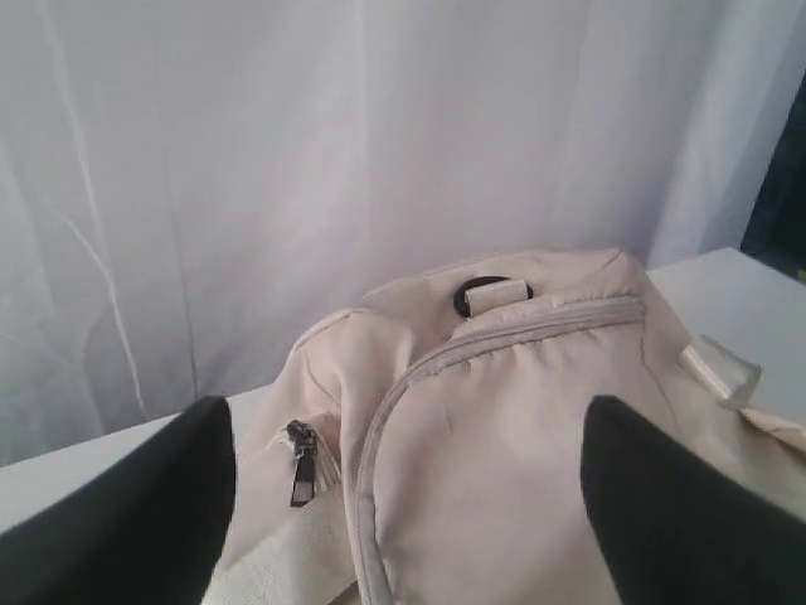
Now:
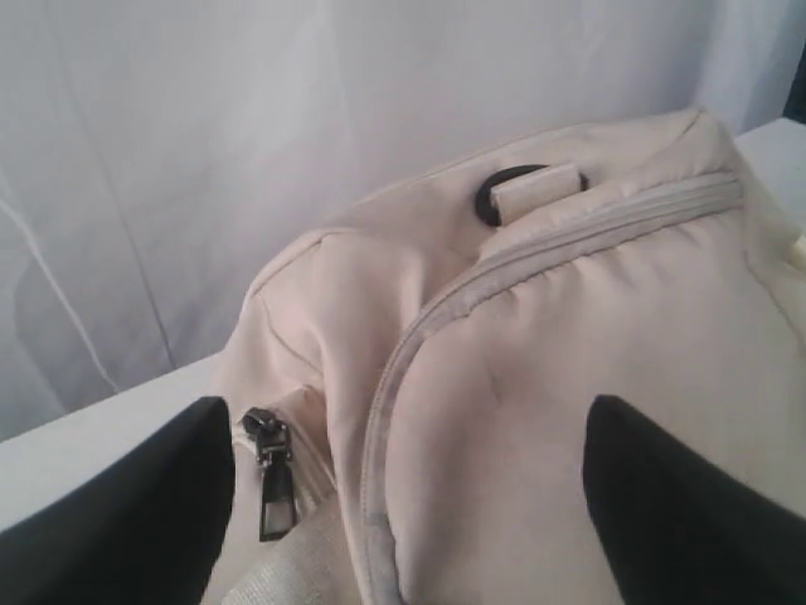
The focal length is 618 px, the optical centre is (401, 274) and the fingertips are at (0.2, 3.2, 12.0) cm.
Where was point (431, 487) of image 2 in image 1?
[403, 478]
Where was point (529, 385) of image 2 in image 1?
[473, 423]
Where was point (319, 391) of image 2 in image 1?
[335, 416]
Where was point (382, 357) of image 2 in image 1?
[380, 396]
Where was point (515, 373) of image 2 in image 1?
[465, 414]
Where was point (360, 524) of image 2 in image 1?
[355, 498]
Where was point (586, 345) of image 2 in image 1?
[513, 403]
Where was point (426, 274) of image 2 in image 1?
[414, 344]
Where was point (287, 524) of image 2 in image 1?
[308, 497]
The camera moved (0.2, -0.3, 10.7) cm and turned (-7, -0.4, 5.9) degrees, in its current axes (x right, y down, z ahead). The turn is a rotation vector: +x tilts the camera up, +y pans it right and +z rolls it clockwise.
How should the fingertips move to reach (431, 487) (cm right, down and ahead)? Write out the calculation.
Same point in image 1: (403, 478)
Lens distortion: small
Corrected for the turn = (403, 478) rotated by (7, 0.4, -5.9) degrees = (424, 396)
Shift in y = 396 - 487 = -91 px
Pixels from centre = 396 - 274 = 122 px
Depth = (focal length * move down - pixels from centre * move ahead) / shift = (618 * (-0.3) - 122 * 10.7) / (-91) = (-185.4 - 1305.4) / (-91) = -1490.8 / (-91) = 16.4 cm
Right of the camera = (x - centre x) * depth / focal length = (431 - 401) * 16.4 / 618 = 0.8 cm
Down from the camera = (y - centre y) * depth / focal length = (487 - 274) * 16.4 / 618 = 5.7 cm
From the fingertips = (right, down, depth) - fingertips = (0.8, 5.7, 16.4) - (0.2, 3.2, 12.0) = (0.6, 2.5, 4.4) cm
Is that point where the fingertips would close? no
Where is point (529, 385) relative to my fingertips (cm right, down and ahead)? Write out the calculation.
Same point in image 1: (473, 423)
Lens distortion: small
Corrected for the turn = (473, 423) rotated by (7, 0.4, -5.9) degrees = (487, 337)
Shift in y = 337 - 385 = -48 px
Pixels from centre = 337 - 274 = 63 px
Depth = (focal length * move down - pixels from centre * move ahead) / shift = (618 * (-0.3) - 63 * 10.7) / (-48) = (-185.4 - 674.1) / (-48) = -859.5 / (-48) = 17.9 cm
Right of the camera = (x - centre x) * depth / focal length = (529 - 401) * 17.9 / 618 = 3.7 cm
Down from the camera = (y - centre y) * depth / focal length = (385 - 274) * 17.9 / 618 = 3.2 cm
From the fingertips = (right, down, depth) - fingertips = (3.7, 3.2, 17.9) - (0.2, 3.2, 12.0) = (3.5, 0.0, 5.9) cm
Is that point where the fingertips would close? no
